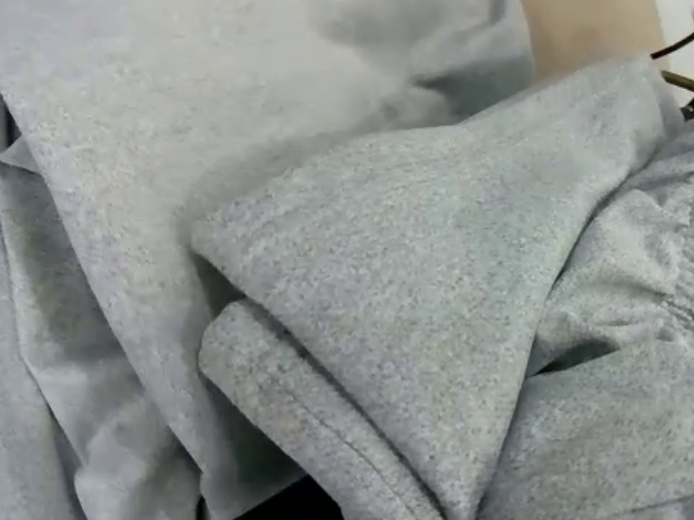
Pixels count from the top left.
> Using depth, how far is pixel 37,247 from pixel 52,413?
5.0 cm
> Need depth of pixel 248,165 from the camera.
17.9 cm
> distance from camera to pixel 37,247?
14.3 cm
> What depth would a depth sensor at the camera report for pixel 52,413?
14.8 cm
